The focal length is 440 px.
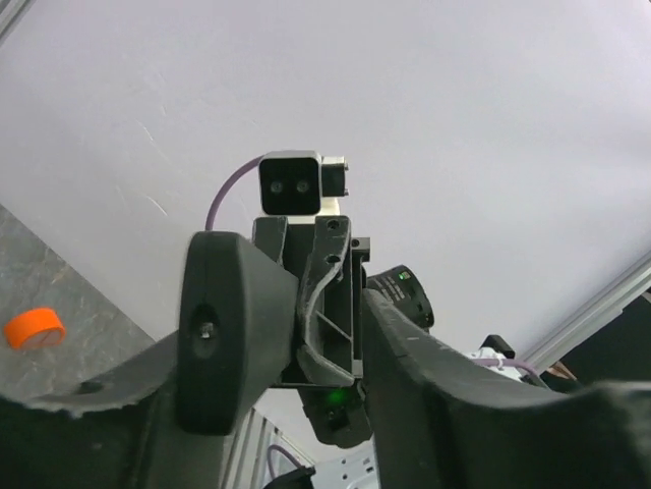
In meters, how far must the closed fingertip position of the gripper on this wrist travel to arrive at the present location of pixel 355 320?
0.12

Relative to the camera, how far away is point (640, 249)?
773 millimetres

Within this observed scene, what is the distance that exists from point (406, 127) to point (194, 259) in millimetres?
678

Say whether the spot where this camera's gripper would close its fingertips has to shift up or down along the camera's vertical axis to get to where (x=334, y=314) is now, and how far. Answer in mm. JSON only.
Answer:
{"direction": "down", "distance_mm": 20}

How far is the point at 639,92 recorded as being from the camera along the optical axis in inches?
27.98

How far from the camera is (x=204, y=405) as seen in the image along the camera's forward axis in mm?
77

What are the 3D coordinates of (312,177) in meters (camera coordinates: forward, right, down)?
(0.303, -0.009, -0.046)

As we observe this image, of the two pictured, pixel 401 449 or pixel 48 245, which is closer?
pixel 401 449

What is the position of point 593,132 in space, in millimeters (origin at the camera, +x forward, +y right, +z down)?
(723, 429, -179)

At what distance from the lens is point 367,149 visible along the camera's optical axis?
28.31 inches

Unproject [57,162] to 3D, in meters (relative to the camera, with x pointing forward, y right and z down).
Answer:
(0.706, -0.446, -0.136)

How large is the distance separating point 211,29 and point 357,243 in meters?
0.55

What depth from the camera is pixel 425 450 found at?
74 millimetres

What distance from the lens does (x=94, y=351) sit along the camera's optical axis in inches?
23.69

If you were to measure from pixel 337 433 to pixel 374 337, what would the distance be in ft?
0.85

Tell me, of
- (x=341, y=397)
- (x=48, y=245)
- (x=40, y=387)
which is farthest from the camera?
(x=48, y=245)

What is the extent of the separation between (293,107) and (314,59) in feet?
0.26

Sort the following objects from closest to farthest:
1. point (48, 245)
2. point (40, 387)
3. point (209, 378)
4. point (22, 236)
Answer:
point (209, 378) < point (40, 387) < point (22, 236) < point (48, 245)

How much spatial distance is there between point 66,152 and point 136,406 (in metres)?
0.78

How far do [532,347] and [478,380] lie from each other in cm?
82.7

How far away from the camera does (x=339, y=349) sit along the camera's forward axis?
237 mm

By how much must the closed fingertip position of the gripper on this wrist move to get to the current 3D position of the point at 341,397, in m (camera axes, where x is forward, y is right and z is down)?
(0.196, 0.021, 0.101)

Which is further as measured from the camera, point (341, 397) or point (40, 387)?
point (40, 387)

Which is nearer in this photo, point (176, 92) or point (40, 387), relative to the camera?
point (40, 387)

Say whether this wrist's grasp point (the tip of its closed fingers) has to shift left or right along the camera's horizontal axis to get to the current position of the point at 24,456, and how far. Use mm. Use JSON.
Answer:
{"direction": "left", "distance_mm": 19}

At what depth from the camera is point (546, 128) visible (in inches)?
28.32

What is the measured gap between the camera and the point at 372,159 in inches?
28.47
